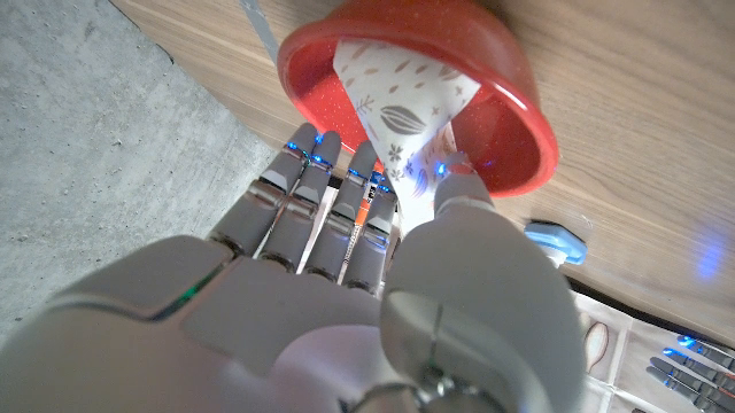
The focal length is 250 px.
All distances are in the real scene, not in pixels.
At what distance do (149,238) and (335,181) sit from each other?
1.426 feet

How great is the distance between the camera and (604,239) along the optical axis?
12.60 inches

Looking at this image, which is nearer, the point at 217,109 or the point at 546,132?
the point at 546,132

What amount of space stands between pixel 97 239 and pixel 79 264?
38mm

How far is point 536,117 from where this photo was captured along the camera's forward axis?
92 mm

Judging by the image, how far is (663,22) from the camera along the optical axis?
0.097 meters

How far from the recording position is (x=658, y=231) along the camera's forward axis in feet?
0.802

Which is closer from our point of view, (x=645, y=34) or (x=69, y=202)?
(x=645, y=34)

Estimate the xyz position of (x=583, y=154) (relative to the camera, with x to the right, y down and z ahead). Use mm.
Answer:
(162, -39, 186)

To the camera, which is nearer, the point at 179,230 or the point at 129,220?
the point at 129,220

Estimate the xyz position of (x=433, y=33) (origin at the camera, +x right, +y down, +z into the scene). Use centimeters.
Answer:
(2.4, -5.6, 8.6)

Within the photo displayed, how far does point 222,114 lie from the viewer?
0.534 meters

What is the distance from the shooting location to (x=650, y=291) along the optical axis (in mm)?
460

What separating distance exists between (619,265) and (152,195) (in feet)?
2.548

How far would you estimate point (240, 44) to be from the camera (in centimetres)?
25.2

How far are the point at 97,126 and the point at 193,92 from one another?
0.515ft

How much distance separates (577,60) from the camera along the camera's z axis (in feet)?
0.407
